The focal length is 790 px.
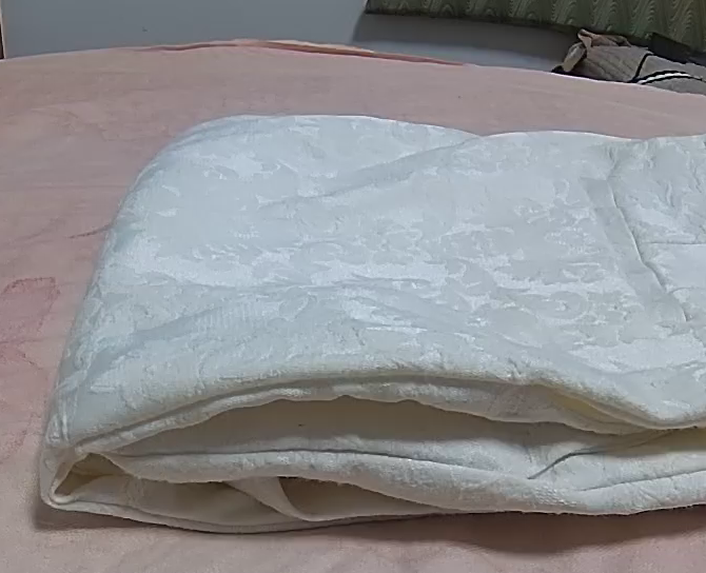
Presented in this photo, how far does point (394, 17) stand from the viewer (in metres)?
1.500

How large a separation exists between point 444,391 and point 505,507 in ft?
0.091

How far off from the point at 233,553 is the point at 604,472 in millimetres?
80

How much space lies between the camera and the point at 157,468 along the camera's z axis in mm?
150

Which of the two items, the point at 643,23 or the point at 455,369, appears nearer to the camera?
the point at 455,369

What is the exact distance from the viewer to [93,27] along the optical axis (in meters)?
1.511

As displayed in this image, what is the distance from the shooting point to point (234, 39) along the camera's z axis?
1.526 meters

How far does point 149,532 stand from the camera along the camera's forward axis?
0.150m

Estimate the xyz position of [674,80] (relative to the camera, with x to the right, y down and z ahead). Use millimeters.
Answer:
(512, -353, 1177)

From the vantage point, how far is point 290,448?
15.1cm

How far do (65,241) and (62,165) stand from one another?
99 millimetres

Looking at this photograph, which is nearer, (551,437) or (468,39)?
(551,437)

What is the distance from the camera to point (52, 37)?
1.517 m

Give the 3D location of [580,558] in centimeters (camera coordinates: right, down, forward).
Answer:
(4.8, 5.4, 15.1)

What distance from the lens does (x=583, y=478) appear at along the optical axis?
15.9 cm

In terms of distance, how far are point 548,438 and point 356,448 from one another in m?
0.042

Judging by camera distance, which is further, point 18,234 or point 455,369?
point 18,234
